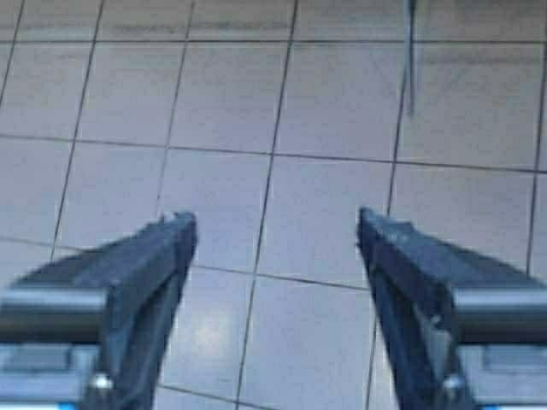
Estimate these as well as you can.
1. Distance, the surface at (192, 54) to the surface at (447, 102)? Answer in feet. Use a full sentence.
The real-world distance between the surface at (192, 54) and the surface at (447, 102) is approximately 2.2 ft.
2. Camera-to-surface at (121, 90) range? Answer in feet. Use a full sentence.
The range from the camera to the surface at (121, 90) is 4.8 ft.
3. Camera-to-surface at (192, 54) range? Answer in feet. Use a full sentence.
By my estimate, the surface at (192, 54) is 4.7 ft from the camera.
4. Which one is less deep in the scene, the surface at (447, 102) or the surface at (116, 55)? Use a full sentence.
Between the surface at (447, 102) and the surface at (116, 55), the one more in the foreground is the surface at (447, 102).
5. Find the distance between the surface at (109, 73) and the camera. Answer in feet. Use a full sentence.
The camera is separated from the surface at (109, 73) by 4.9 ft.
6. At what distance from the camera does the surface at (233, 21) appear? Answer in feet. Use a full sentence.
The camera sees the surface at (233, 21) at a depth of 4.6 ft.
